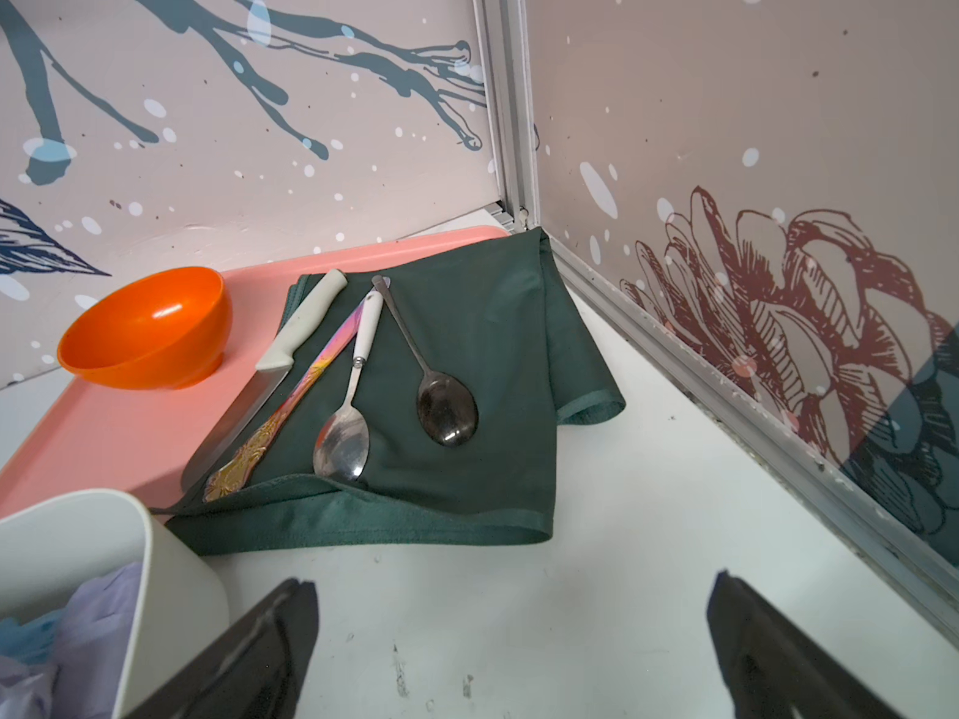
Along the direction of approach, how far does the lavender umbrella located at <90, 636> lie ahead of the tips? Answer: 3.0 cm.
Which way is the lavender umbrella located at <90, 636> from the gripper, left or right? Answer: Left.
